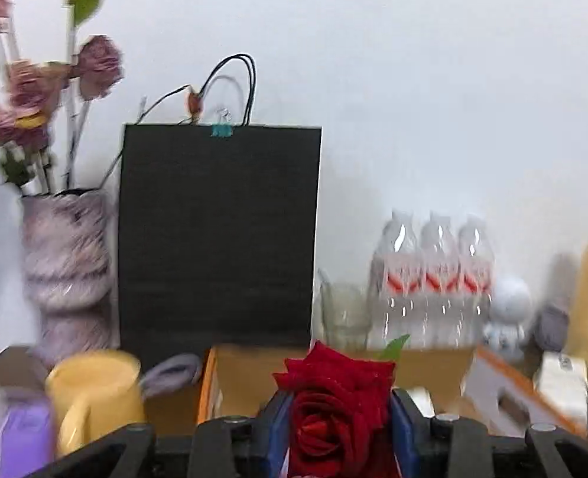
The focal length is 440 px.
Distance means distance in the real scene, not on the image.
The estimated distance from the spot at pixel (556, 136) to the spot at pixel (462, 226) is 25.0cm.
The camera is separated from the spot at pixel (350, 317) by 64.2cm.
Of the spot at pixel (431, 38) and the spot at pixel (460, 462), the one nearer the lens is the spot at pixel (460, 462).
Relative to the camera, the spot at pixel (462, 226) sits at a depth of 66.8cm.
In this image, the depth of the spot at pixel (572, 114) is roughly 65.7cm.
